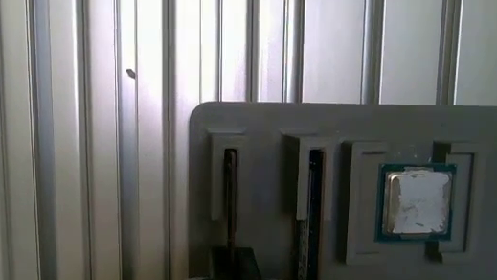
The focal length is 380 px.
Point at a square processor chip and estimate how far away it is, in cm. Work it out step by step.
Position in the image: (415, 194)
Edge pixels: (416, 165), (416, 240)
Size in pixels = 240 − 165 = 75 px
True size ≈ 3.6 cm
Distance from the camera = focal length × true size / size in pixels = 380 × 3.6 / 75 = 18.2 cm
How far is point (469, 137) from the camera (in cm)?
18.0
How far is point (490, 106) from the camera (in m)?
0.181
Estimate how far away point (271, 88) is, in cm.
18.1
